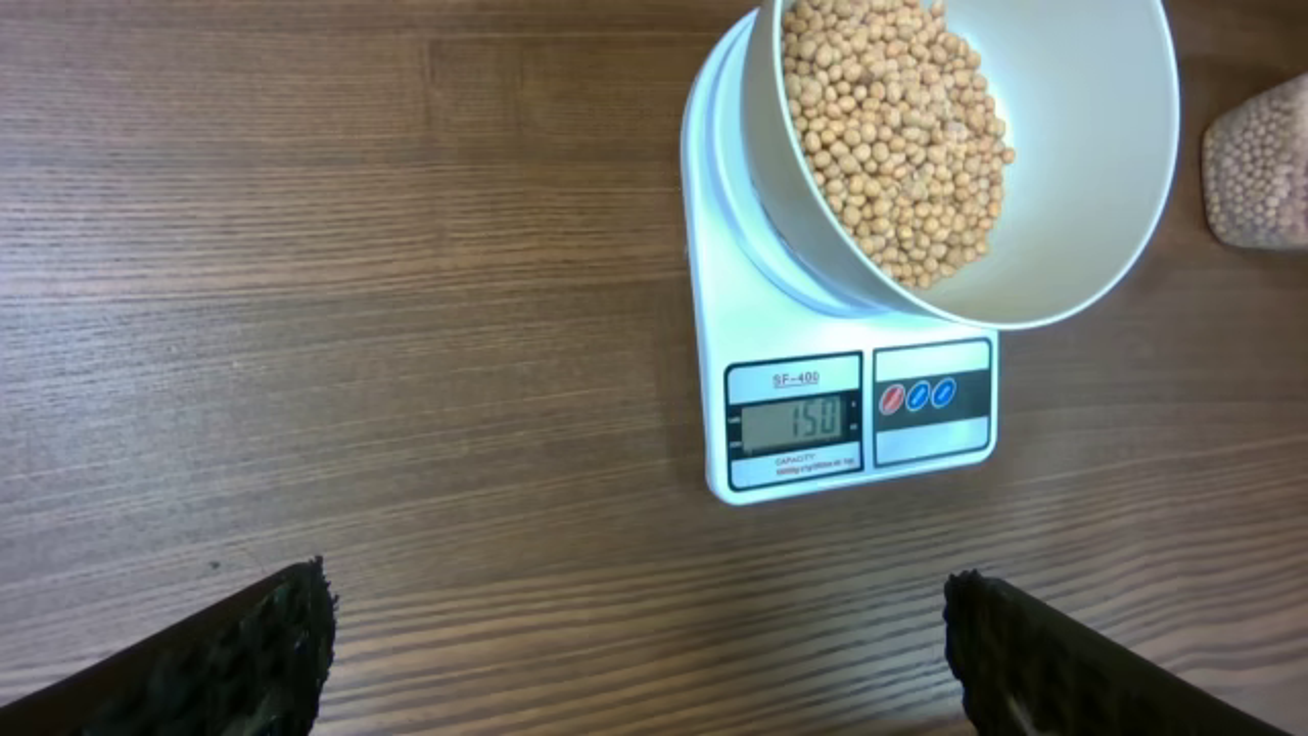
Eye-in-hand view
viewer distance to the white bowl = 0.264 m
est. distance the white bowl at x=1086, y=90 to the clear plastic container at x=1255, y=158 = 0.178 m
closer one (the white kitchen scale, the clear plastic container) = the white kitchen scale
